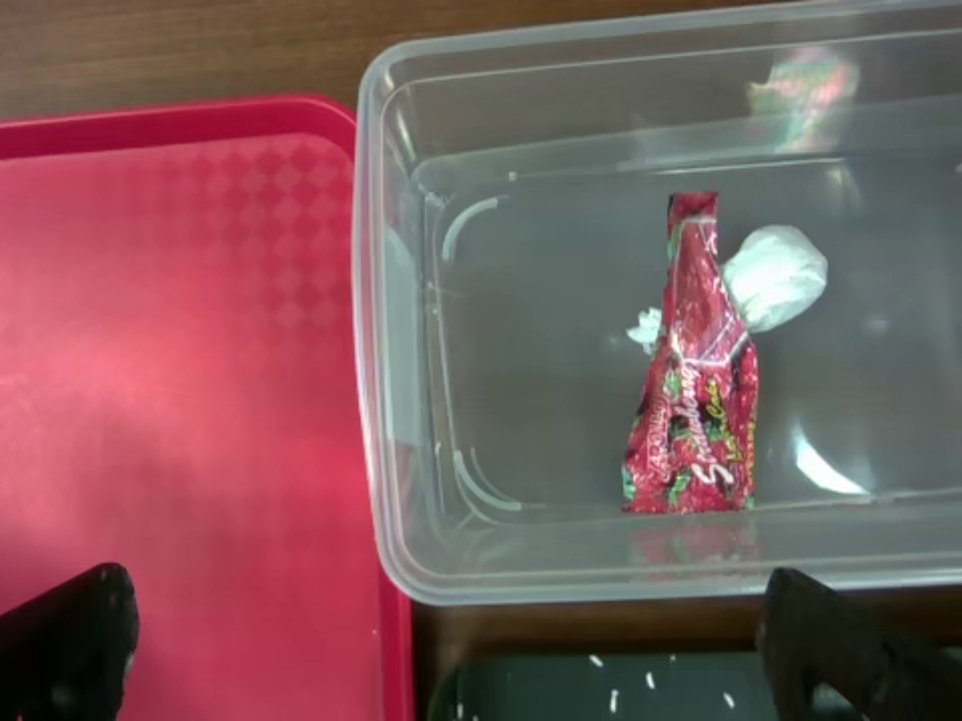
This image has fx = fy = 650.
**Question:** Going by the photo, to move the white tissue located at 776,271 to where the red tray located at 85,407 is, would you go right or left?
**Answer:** Left.

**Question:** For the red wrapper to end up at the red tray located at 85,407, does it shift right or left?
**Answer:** Left.

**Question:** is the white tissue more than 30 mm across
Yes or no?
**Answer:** Yes.

